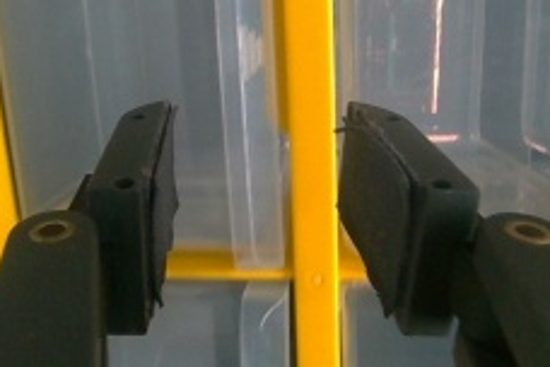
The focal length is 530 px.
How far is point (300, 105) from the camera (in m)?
0.131
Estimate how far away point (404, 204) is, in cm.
7.7
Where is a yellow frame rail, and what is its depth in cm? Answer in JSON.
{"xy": [305, 25], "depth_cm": 12.7}
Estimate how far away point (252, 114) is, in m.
0.135
